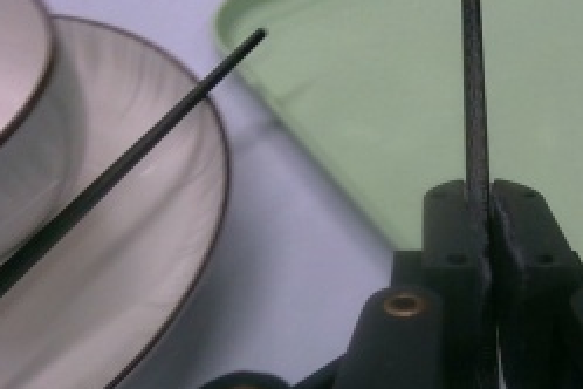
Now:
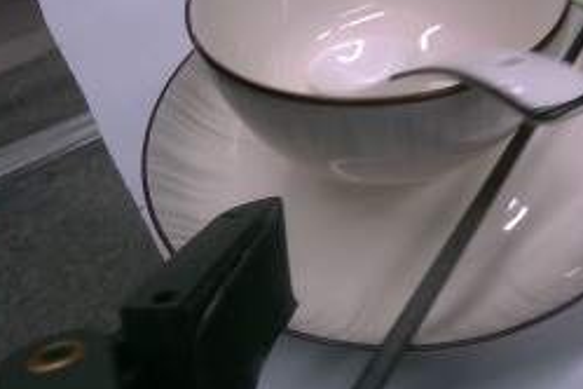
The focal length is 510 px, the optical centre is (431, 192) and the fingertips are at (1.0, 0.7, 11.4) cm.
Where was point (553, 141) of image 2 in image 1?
[138, 235]
